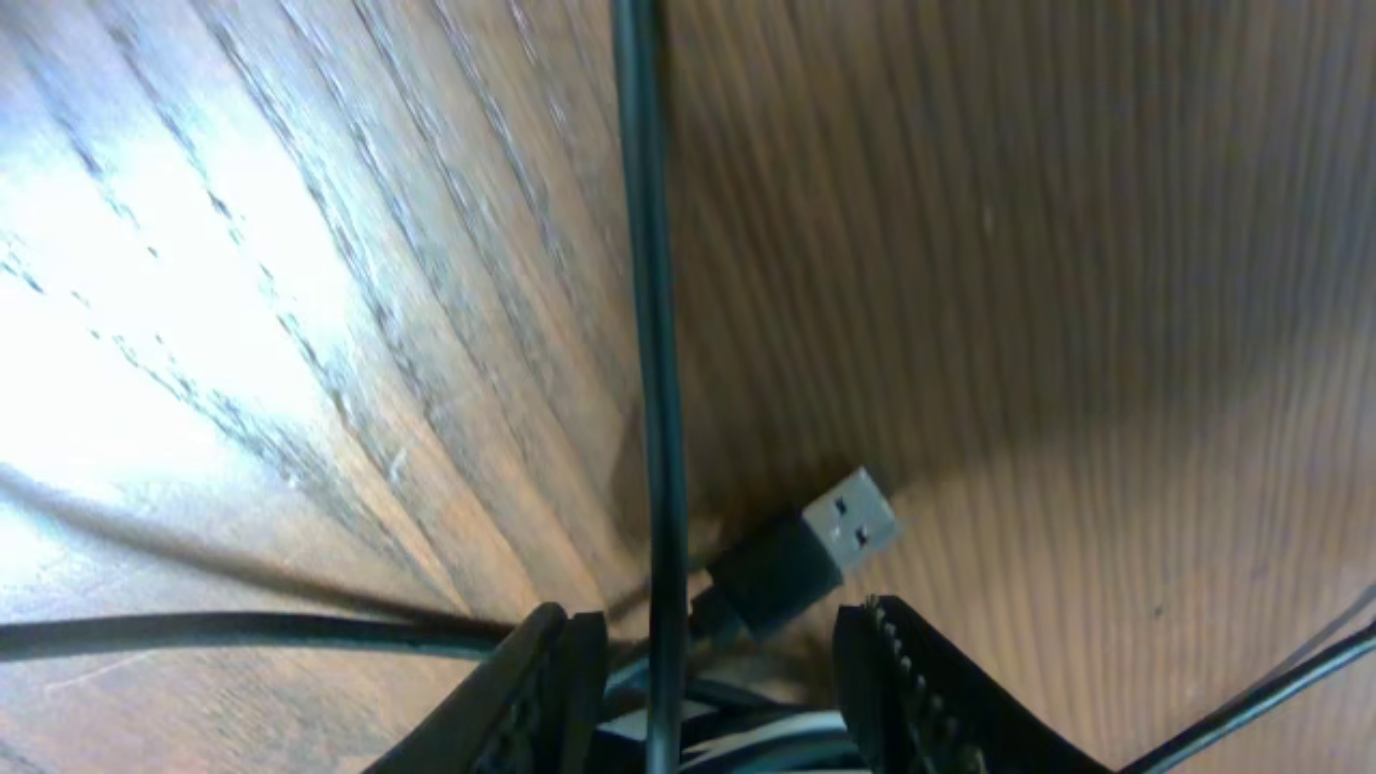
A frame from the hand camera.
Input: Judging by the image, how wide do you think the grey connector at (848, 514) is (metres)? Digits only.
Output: 0.013
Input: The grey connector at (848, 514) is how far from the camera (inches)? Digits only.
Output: 4.5
